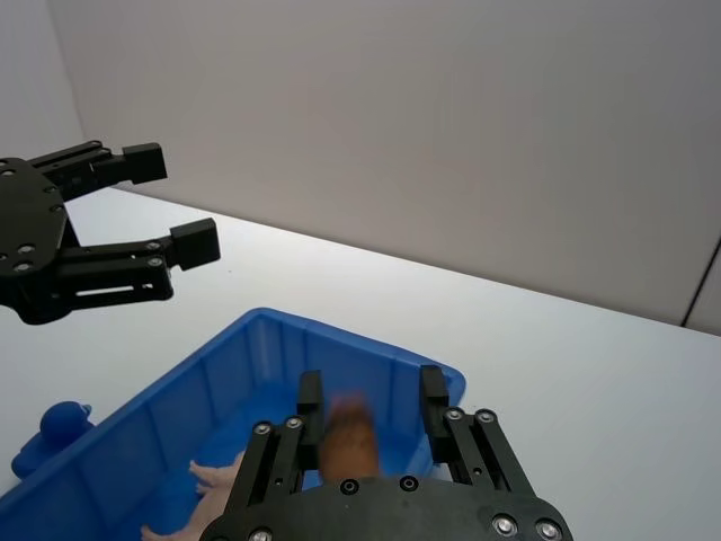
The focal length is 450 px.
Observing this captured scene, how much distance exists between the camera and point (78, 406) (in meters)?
0.30

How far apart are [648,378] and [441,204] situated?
0.28 meters

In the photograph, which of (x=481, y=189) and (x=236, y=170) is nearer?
(x=481, y=189)

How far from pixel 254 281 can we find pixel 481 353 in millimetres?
275

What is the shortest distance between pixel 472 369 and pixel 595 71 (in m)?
0.30

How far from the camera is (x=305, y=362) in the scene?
35.1 centimetres

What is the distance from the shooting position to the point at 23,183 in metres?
0.19

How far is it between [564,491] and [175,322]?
1.272ft

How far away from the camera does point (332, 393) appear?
0.35 m

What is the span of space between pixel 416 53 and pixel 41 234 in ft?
1.36

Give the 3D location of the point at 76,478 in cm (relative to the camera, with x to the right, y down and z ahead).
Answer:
(-15.4, 11.3, 23.8)

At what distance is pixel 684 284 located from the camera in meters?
0.45

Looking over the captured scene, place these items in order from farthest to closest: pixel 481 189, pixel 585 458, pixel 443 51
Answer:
pixel 481 189
pixel 443 51
pixel 585 458

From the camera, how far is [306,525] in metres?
0.09

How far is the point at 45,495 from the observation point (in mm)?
224

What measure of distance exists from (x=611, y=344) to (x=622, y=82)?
246mm

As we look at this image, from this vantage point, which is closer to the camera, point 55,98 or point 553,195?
point 553,195

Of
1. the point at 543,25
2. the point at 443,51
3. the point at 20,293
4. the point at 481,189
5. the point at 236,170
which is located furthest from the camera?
the point at 236,170

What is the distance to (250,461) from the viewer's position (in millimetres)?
124

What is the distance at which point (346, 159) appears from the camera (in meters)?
0.57

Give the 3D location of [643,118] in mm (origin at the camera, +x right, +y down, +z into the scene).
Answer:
(264, -141, 407)

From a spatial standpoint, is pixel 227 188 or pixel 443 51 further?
pixel 227 188

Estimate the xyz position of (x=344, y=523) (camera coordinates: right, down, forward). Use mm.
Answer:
(-3, 54, 95)
